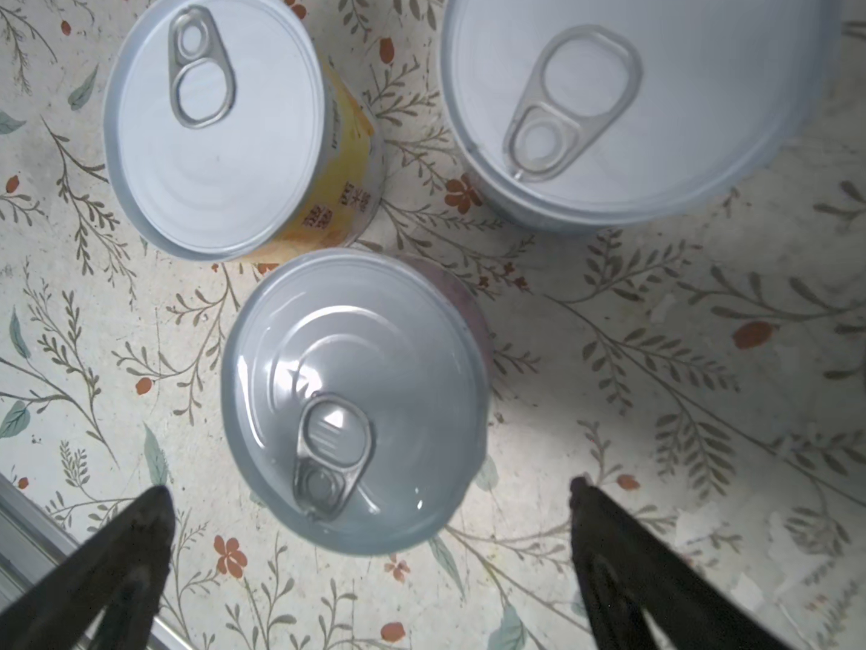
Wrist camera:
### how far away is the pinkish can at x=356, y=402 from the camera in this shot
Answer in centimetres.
10.7 cm, roughly.

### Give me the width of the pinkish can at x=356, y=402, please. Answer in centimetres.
7.4 cm wide.

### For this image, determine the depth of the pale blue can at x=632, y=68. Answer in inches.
Estimated at 3.4 in.

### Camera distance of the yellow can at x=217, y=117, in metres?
I'd say 0.116 m.

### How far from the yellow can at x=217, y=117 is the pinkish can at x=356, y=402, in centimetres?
The distance is about 8.4 cm.

